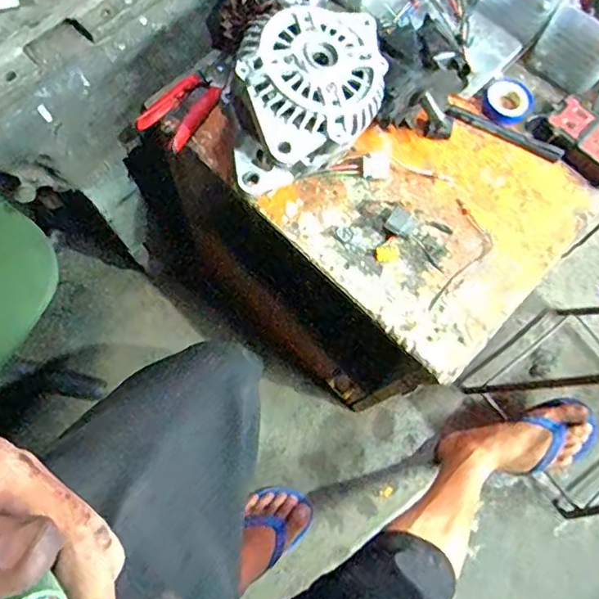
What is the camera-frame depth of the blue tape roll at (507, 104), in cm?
61.6
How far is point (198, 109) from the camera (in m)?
0.593
